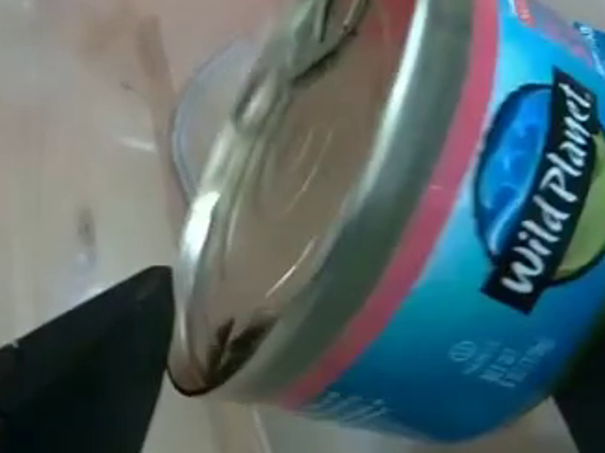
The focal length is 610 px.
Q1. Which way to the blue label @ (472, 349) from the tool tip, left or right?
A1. Right.

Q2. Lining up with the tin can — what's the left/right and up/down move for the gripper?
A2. Right: 0.2 centimetres and up: 3.0 centimetres.

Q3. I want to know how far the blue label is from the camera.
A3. Roughly 7.5 centimetres.

